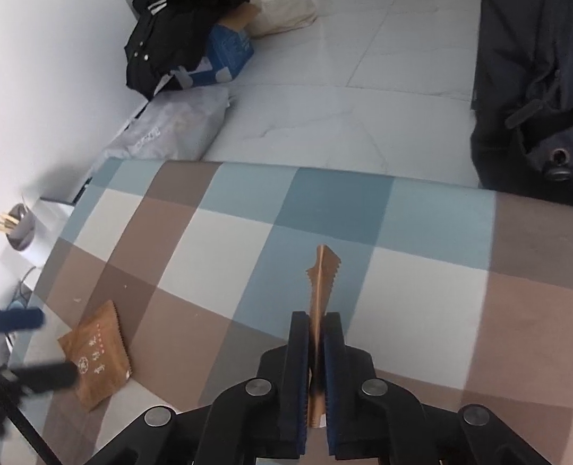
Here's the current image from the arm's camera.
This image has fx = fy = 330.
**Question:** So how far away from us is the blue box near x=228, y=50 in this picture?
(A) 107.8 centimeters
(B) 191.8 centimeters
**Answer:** (A) 107.8 centimeters

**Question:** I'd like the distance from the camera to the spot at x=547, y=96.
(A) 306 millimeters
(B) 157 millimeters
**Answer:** (B) 157 millimeters

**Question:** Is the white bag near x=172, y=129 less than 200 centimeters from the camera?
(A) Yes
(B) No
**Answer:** (A) Yes

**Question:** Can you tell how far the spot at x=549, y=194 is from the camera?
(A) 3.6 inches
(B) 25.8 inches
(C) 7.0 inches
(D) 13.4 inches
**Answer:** (C) 7.0 inches

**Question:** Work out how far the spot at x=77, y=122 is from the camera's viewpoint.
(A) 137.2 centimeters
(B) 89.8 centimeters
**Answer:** (B) 89.8 centimeters

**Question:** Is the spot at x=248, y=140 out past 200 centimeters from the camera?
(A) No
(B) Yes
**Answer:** (A) No

